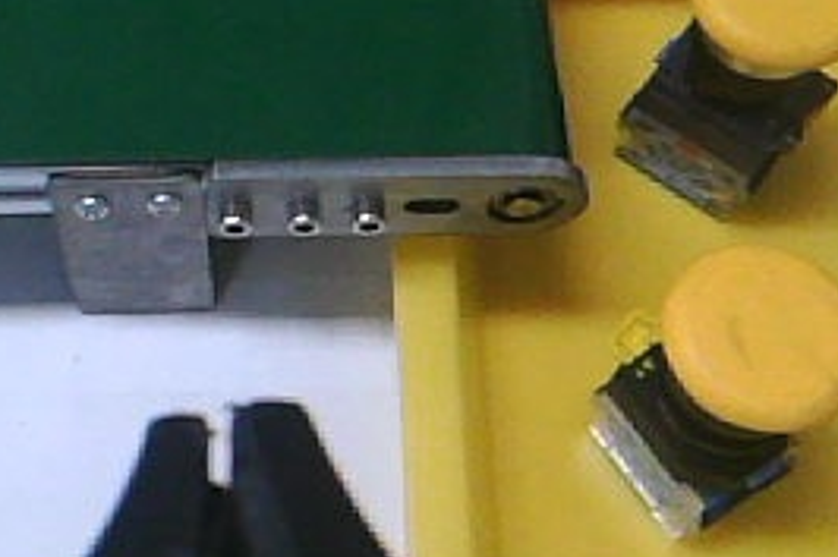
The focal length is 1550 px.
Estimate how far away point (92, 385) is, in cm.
37.7
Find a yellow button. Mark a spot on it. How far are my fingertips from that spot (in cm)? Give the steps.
Where the fingertips would meet: at (262, 533), depth ≈ 11.7 cm
Yellow button: at (760, 331), depth ≈ 29.8 cm
Forward = object depth - fingertip depth = 29.8 - 11.7 = 18.1 cm
Right of the fingertips ≈ 10.0 cm
Down from the fingertips ≈ 1.1 cm
Total distance = √(forward² + right² + down²) = √(18.1² + 10.0² + 1.1²) = 20.7 cm
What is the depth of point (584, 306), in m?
0.383
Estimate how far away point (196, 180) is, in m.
0.327
